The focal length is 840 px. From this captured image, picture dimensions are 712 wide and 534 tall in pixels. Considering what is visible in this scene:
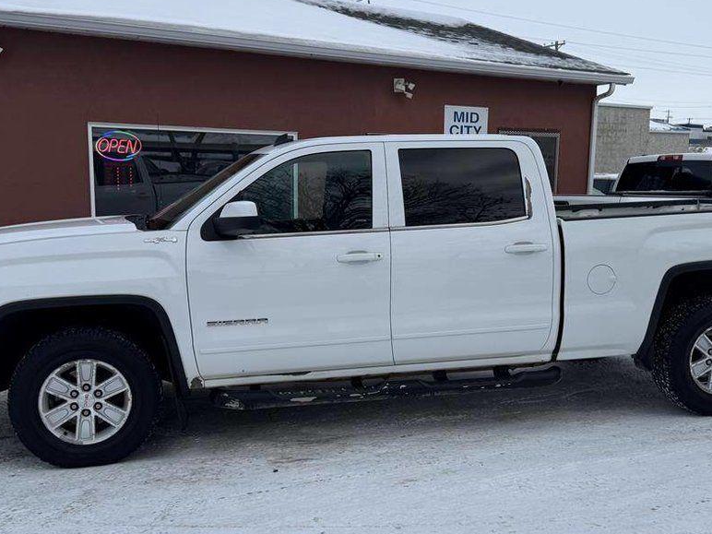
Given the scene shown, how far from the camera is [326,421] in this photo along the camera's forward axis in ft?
19.4

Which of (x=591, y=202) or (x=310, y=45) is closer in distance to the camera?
(x=591, y=202)

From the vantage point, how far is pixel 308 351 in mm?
5220

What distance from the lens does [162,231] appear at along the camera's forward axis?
5159 mm

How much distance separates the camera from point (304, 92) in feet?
35.9

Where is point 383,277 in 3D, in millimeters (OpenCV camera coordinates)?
(172, 65, 5248)

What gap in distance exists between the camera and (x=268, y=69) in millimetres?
10620

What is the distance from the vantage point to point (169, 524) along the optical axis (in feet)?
14.0

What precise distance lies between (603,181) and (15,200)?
48.4 feet

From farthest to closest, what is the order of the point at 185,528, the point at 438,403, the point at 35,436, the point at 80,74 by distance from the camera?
1. the point at 80,74
2. the point at 438,403
3. the point at 35,436
4. the point at 185,528

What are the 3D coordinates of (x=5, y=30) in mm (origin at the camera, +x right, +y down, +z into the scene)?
(-3668, -2466, 9023)

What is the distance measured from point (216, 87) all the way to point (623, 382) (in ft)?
19.9

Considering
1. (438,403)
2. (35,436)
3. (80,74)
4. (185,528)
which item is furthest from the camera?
(80,74)

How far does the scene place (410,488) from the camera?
4606mm

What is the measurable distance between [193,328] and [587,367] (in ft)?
12.5

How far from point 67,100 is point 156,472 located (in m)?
5.76

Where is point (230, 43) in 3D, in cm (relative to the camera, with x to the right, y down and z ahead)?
(-146, -260, 994)

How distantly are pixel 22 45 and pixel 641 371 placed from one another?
23.4 feet

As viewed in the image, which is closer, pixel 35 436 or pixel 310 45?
pixel 35 436

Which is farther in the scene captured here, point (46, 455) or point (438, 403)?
point (438, 403)

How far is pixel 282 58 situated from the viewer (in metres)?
10.7

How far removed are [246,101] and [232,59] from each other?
0.53 m

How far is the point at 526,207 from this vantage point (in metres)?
5.54
